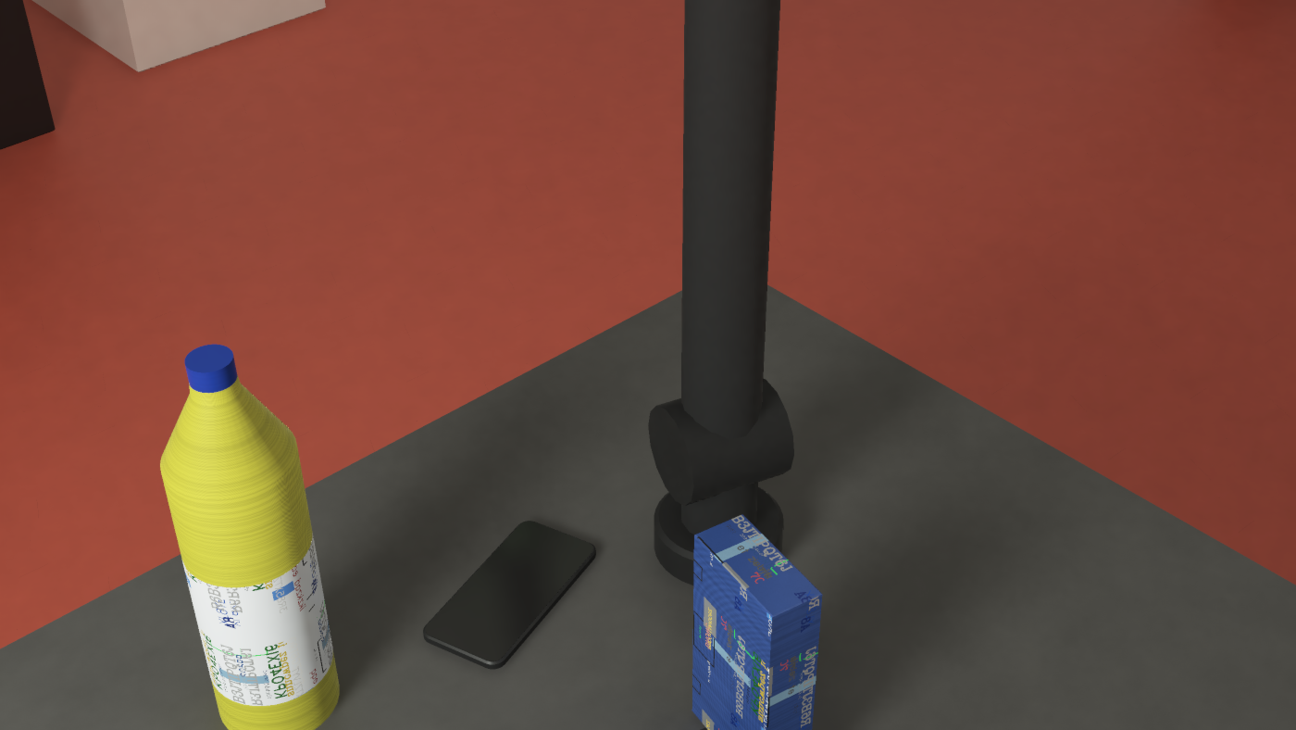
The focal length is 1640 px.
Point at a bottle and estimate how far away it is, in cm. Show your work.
Pixel: (249, 553)
Endpoints: (180, 551), (311, 528)
Size in the image = sqrt((311 - 180)^2 + (551 - 528)^2) = 133 px
Physical size: about 8.5 cm
Depth = focal length * physical size / size in the image = 1640 * 8.5 / 133 = 104.8 cm
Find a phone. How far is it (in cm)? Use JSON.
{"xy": [509, 595], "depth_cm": 128.7}
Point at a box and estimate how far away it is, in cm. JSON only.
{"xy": [752, 633], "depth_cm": 106.5}
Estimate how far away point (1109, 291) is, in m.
2.712
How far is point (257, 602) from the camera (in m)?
1.098
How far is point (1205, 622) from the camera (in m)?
1.269
